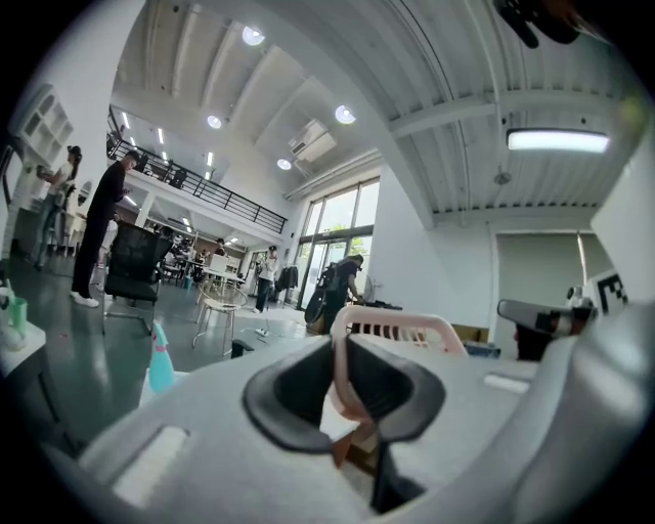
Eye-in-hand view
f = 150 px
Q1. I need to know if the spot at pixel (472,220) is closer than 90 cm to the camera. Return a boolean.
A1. False

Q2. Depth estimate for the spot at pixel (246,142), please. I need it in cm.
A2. About 487.8 cm from the camera.

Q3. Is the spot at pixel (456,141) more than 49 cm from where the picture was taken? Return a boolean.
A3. True

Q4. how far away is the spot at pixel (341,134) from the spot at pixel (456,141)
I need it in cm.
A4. It comes to 407.3 cm.

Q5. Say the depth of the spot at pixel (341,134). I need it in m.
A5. Close to 4.080 m.

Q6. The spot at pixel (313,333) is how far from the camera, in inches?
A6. That's 110.6 in.

